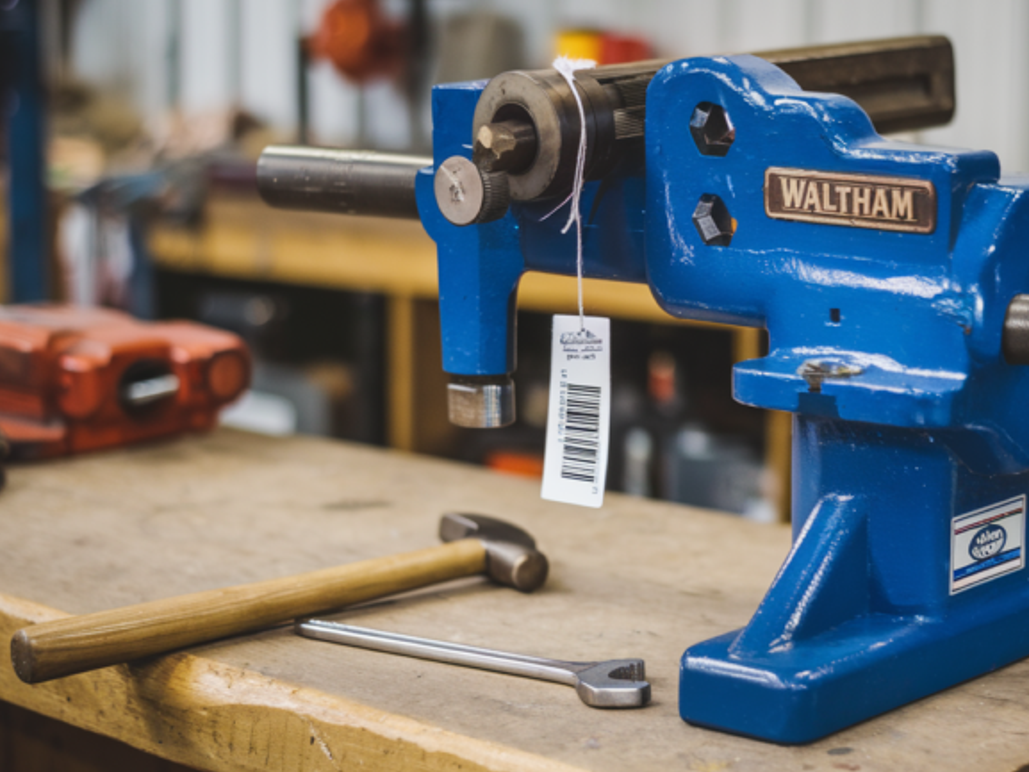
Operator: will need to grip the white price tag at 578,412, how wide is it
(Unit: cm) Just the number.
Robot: 3.3
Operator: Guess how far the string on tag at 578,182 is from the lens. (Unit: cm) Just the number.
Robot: 113.8
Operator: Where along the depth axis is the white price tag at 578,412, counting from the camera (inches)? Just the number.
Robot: 46.2
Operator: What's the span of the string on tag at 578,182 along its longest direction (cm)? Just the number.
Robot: 14.1
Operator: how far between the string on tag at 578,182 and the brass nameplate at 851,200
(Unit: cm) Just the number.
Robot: 14.8
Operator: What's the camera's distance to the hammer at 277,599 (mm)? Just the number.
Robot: 1185
